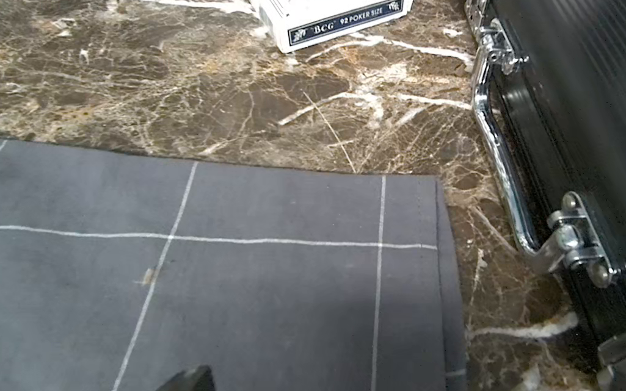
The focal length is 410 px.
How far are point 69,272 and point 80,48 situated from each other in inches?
5.31

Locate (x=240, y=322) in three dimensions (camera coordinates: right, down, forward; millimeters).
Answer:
(-25, 45, 173)

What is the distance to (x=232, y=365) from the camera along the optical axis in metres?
0.166

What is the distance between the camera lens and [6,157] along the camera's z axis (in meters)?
0.224

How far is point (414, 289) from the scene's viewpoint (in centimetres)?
17.1

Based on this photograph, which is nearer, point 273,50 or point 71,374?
point 71,374

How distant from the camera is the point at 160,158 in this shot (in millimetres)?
218

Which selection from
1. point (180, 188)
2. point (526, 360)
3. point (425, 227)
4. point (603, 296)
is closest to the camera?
point (603, 296)

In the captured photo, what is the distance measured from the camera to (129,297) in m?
0.183

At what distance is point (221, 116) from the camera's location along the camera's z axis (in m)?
0.229

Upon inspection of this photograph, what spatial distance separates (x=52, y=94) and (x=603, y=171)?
0.266 meters

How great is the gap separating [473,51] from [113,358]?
231 mm

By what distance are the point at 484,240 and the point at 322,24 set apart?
0.154m

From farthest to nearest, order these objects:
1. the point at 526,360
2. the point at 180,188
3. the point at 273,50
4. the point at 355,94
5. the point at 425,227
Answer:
1. the point at 273,50
2. the point at 355,94
3. the point at 180,188
4. the point at 425,227
5. the point at 526,360

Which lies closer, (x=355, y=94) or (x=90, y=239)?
(x=90, y=239)

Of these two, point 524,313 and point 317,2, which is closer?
point 524,313

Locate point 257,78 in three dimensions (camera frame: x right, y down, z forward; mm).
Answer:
(-29, -63, 242)

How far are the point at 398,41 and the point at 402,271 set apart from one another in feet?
0.476

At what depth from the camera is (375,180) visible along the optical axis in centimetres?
20.0

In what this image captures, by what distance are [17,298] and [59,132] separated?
0.258 ft

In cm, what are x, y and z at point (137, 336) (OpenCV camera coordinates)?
(-6.1, 4.7, 17.6)

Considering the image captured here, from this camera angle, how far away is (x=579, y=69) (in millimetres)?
148

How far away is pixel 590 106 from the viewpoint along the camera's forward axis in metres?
0.139
